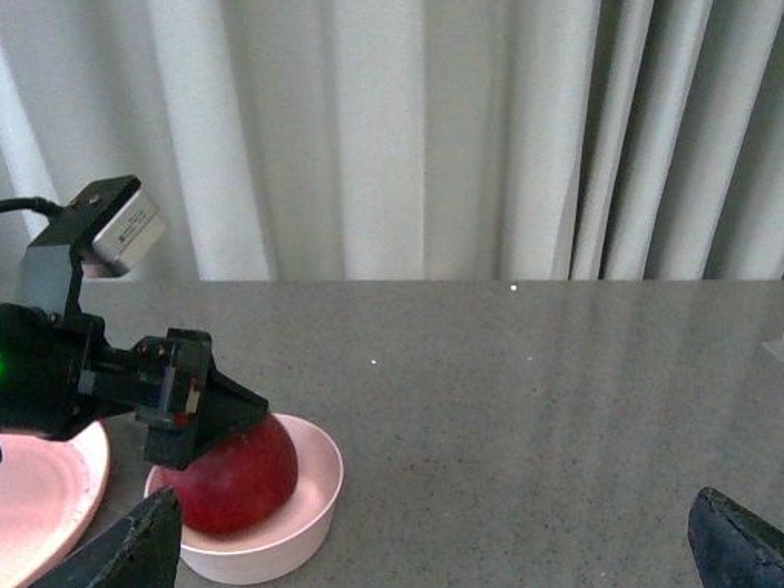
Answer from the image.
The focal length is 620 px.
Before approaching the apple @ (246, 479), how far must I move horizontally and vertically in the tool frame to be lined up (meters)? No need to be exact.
0.09 meters to the left; 0.16 meters down
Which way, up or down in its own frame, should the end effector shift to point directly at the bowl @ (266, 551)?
down
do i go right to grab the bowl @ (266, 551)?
nope
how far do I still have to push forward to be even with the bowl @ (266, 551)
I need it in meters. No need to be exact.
0.17 meters
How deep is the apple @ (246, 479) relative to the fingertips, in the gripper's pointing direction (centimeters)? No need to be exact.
19 centimeters
